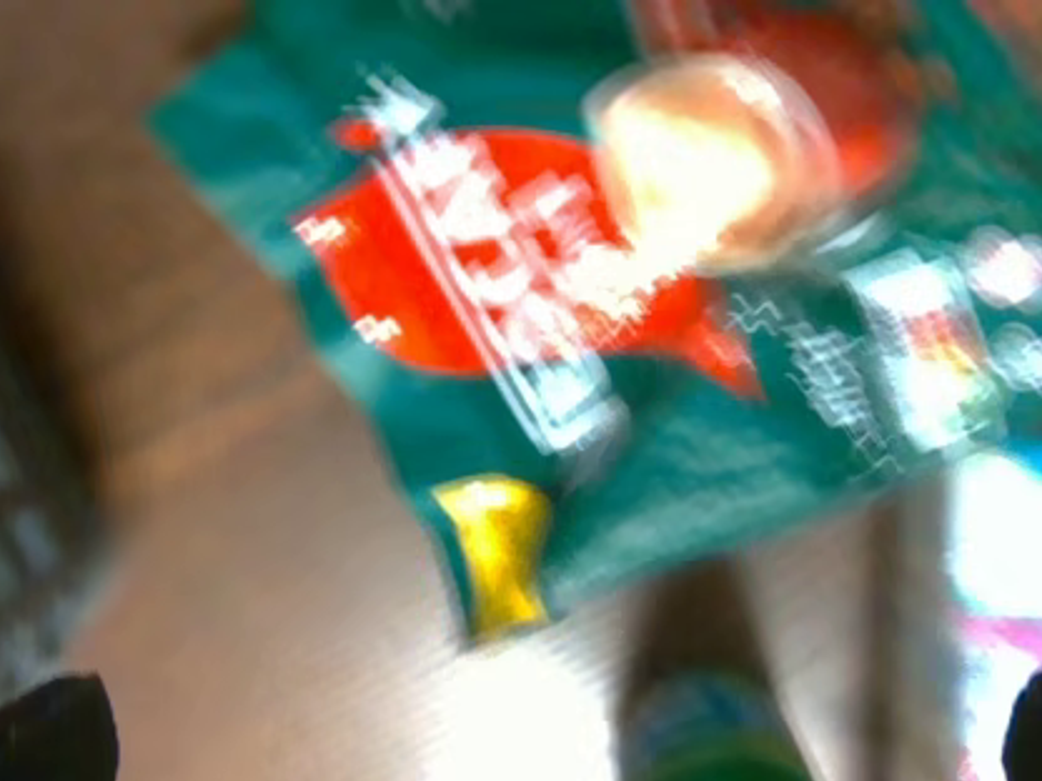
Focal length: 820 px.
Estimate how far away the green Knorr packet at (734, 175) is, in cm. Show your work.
Physical size ≈ 20.5 cm
Endpoints: (320, 354), (1010, 56)
Size in pixels = √((1010 − 320)² + (354 − 56)²) = 752 px
Distance = focal length × physical size ÷ size in pixels = 820 × 20.5 ÷ 752 = 22.4 cm
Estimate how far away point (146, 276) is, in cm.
27.9
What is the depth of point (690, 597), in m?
0.30
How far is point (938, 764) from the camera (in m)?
0.25
